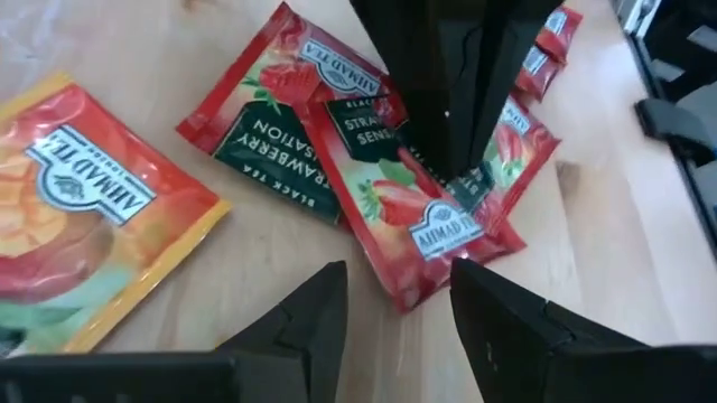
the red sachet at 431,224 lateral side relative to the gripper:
right
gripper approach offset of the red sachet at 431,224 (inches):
0.6
